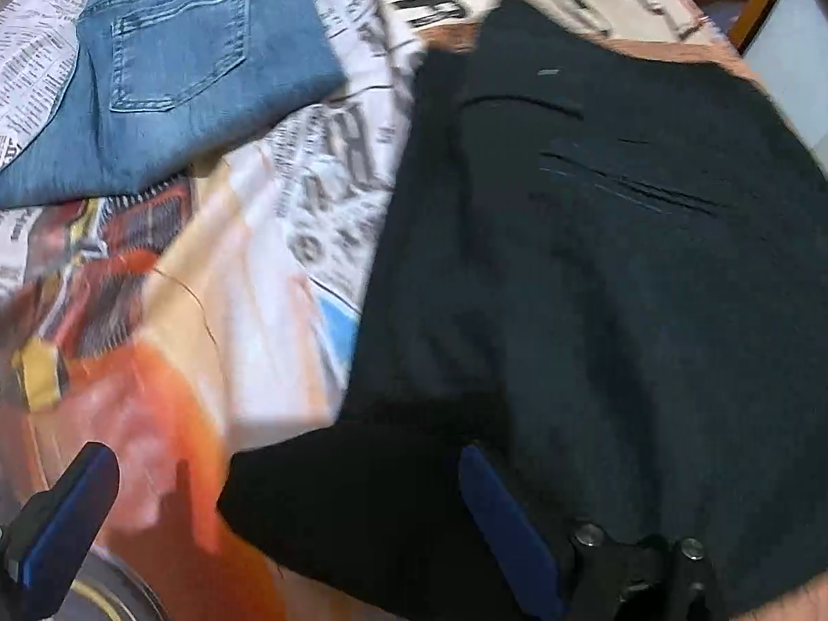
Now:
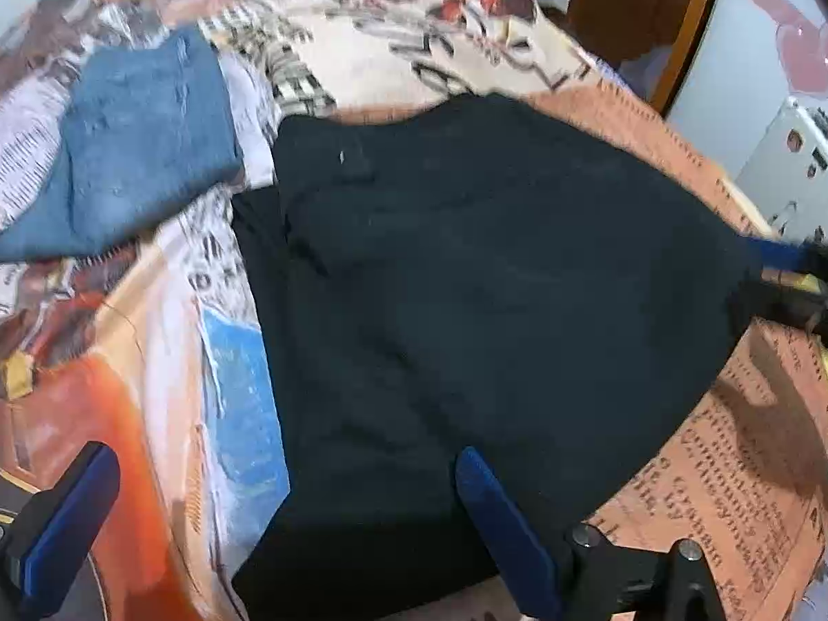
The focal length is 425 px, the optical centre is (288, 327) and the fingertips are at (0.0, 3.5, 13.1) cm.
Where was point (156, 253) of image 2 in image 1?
[227, 196]
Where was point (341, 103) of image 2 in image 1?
[472, 11]
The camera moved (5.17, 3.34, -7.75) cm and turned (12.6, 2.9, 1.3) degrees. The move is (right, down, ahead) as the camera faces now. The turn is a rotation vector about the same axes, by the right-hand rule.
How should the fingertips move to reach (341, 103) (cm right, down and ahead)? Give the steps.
Match in image 1: (472, 11)
Lens distortion: too large to triangulate
Estimated depth ≈ 29.2 cm
Right of the camera ≈ 4.1 cm
Down from the camera ≈ -17.2 cm
From the fingertips = (right, down, depth) − fingertips = (4.1, -17.2, 29.2) − (0.0, 3.5, 13.1) = (4.1, -20.7, 16.1) cm
Is that point where the fingertips would close? no
